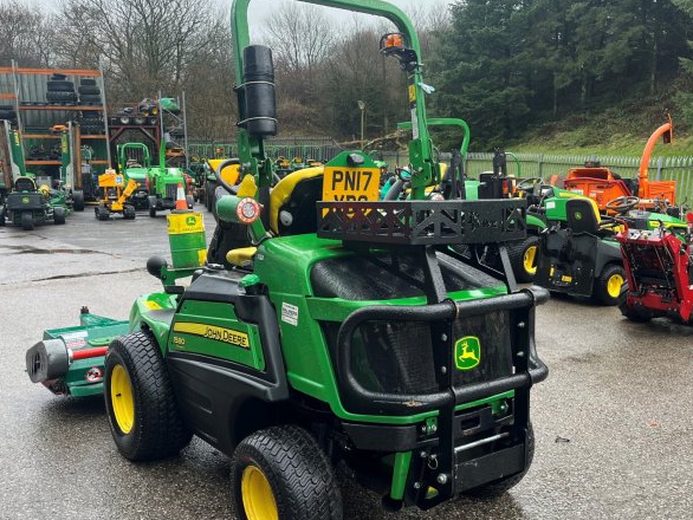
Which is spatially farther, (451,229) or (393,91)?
(393,91)

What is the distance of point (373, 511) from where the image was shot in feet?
10.5

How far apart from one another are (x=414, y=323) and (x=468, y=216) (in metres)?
0.46

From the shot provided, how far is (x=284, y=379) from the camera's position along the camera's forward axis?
2.79m

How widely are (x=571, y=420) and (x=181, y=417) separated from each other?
2.44 m

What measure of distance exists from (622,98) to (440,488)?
99.2 ft

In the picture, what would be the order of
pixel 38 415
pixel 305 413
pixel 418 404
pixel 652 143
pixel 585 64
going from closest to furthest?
1. pixel 418 404
2. pixel 305 413
3. pixel 38 415
4. pixel 652 143
5. pixel 585 64

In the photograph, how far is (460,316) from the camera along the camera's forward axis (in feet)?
8.40

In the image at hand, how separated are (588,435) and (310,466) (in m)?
2.21

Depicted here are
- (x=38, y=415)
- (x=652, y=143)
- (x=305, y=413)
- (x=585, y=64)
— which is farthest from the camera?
(x=585, y=64)

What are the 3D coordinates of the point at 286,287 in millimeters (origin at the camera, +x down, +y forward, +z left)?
(114, 2826, 243)

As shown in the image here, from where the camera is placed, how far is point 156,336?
12.4ft

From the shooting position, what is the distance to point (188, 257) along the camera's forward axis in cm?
450

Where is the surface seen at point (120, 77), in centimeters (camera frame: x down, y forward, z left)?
(-914, 3554, 1134)

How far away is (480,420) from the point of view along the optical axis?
276 cm

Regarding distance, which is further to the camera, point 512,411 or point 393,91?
point 393,91

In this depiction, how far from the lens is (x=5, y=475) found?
3.63 metres

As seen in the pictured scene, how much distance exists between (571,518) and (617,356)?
311 cm

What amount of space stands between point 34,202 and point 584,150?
1940cm

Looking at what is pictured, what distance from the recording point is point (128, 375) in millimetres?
3676

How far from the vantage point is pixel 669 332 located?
671cm

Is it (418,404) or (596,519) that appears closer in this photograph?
(418,404)

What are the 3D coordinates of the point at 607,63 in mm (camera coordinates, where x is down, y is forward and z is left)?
(-7937, 27904, -10531)
